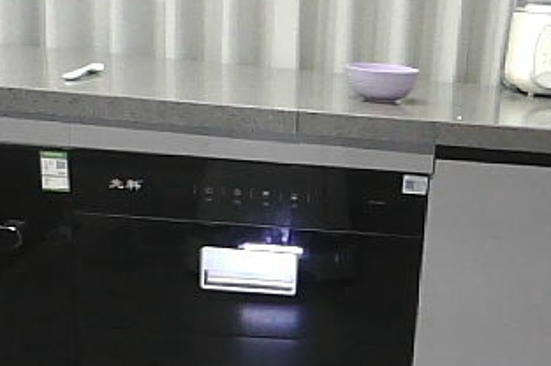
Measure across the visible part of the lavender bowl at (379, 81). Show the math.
Physical size ≈ 11.4 cm
Endpoints: (348, 80), (413, 84)
Apparent size = sqrt((413 - 348)^2 + (84 - 80)^2) = 65 px
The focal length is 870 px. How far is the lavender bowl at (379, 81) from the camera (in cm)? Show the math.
Depth = focal length * physical size / apparent size = 870 * 11.4 / 65 = 152.6 cm
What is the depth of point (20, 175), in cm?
143.8
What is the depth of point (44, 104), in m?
1.39
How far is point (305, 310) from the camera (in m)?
1.53
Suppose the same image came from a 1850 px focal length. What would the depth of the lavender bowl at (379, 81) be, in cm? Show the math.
Depth = focal length * physical size / apparent size = 1850 * 11.4 / 65 = 324.5 cm
